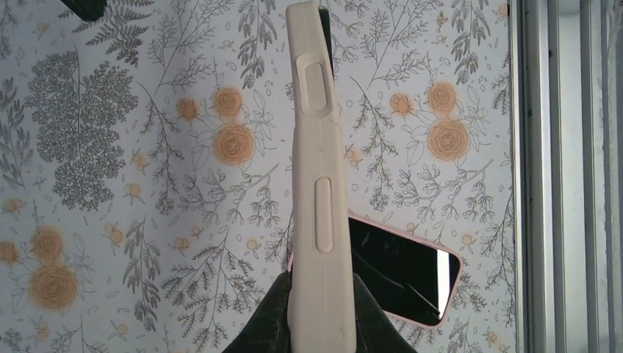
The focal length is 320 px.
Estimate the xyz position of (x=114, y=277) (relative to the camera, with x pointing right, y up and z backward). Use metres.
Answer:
(-0.189, -0.097, -0.301)

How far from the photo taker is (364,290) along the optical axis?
0.08 meters

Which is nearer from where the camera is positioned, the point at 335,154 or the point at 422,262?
the point at 335,154

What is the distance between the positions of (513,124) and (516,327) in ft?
0.63

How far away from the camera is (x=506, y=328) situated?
0.978ft

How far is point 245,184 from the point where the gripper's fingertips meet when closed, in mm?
217

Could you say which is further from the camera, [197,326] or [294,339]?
[197,326]

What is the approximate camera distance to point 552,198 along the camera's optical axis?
0.975 ft

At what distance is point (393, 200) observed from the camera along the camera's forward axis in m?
0.30

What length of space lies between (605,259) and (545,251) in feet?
0.18

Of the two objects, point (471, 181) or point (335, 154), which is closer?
point (335, 154)

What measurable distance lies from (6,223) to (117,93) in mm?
164

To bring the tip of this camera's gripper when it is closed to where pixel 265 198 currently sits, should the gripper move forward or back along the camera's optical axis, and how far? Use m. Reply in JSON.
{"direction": "forward", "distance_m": 0.205}

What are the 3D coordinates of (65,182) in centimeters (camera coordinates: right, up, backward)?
(-23.7, -0.6, -30.2)

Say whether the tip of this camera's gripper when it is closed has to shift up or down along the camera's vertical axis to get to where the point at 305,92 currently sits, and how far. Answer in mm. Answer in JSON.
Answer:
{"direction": "up", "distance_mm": 58}

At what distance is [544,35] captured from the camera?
299 mm

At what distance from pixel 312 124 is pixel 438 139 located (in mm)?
249

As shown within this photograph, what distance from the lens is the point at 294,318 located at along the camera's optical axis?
65 millimetres

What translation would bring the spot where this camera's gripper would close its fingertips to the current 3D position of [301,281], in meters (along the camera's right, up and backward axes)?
(-0.004, 0.012, 0.028)

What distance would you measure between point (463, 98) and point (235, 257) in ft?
0.86

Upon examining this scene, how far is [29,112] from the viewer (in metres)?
0.30

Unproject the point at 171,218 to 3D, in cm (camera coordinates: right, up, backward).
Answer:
(-13.4, -4.0, -30.1)

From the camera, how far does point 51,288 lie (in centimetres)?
30.1

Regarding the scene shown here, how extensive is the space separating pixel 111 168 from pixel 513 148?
384 millimetres

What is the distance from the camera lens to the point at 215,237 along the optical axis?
0.985 feet
